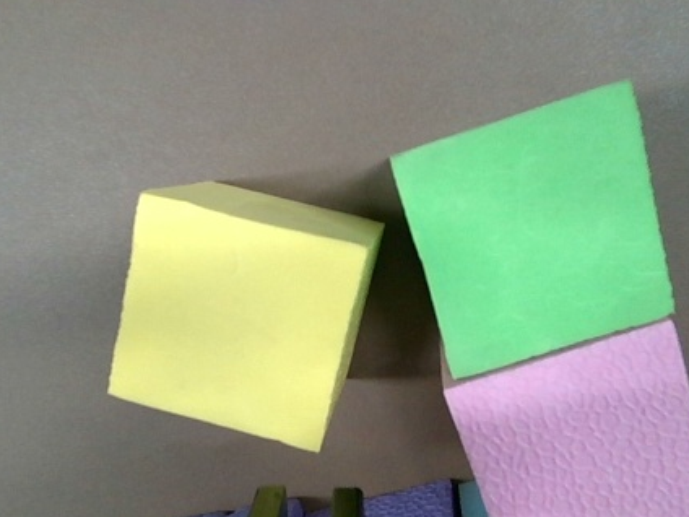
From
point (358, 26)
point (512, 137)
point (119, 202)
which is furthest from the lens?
point (119, 202)

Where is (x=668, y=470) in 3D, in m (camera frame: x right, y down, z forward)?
(0.084, 0.055, 0.159)

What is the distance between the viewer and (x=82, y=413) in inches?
9.83

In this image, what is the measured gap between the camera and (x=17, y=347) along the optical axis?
0.248m

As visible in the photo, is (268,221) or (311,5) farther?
(311,5)

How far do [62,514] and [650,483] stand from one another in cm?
22.8

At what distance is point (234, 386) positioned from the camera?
0.174m

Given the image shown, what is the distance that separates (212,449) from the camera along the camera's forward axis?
24.5 centimetres

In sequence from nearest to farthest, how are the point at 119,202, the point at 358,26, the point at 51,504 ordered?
1. the point at 358,26
2. the point at 119,202
3. the point at 51,504

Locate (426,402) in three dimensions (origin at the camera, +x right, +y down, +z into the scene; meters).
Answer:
(0.030, 0.053, 0.230)

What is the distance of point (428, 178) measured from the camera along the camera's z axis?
15.6cm

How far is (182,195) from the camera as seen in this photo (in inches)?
6.90

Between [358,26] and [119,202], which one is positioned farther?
[119,202]

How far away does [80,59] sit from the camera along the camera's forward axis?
225 mm

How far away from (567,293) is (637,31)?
9.9 centimetres

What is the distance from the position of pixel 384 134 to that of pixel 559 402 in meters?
0.106

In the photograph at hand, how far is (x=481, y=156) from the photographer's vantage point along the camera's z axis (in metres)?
0.154

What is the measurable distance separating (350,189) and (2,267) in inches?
5.46

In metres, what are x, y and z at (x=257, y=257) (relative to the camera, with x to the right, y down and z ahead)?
(-0.023, 0.000, 0.167)

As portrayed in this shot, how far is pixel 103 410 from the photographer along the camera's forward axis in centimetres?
24.8

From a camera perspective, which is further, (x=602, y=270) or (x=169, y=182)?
(x=169, y=182)

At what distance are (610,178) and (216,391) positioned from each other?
0.117 meters
